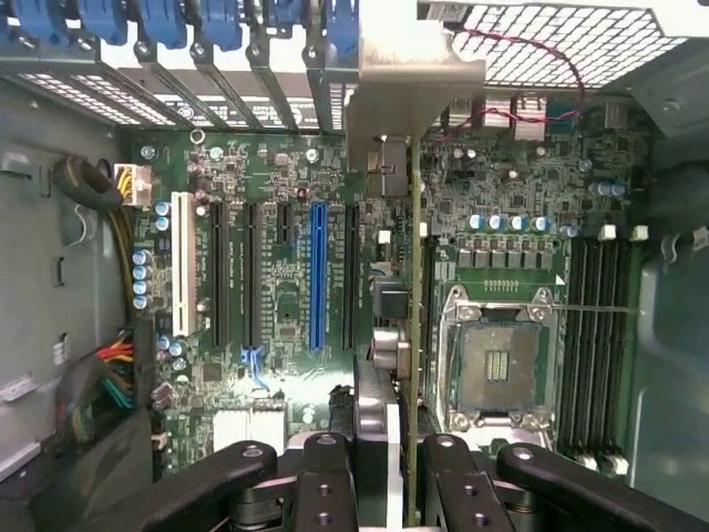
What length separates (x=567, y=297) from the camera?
27.9 centimetres

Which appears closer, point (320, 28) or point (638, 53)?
point (320, 28)

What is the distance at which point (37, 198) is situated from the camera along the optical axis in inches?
7.73

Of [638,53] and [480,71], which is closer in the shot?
[480,71]

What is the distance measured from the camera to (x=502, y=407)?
0.281 meters

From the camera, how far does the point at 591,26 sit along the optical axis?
155 mm

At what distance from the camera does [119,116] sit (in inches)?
9.16

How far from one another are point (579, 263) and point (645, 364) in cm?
7.7

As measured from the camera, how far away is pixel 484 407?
11.06 inches

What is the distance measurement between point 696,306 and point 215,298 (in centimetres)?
27.4

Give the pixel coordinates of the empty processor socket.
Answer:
(496,360)

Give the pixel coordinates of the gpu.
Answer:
[398, 306]

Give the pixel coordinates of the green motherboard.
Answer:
(277, 221)

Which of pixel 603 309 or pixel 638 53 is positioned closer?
pixel 638 53

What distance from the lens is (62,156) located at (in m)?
0.212

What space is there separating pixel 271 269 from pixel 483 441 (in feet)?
0.563

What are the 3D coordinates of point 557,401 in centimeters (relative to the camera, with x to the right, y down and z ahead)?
(13.4, 8.6, 28.4)

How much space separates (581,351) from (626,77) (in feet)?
0.536

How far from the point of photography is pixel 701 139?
215mm

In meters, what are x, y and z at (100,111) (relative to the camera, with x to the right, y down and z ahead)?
(-0.130, -0.082, 0.222)
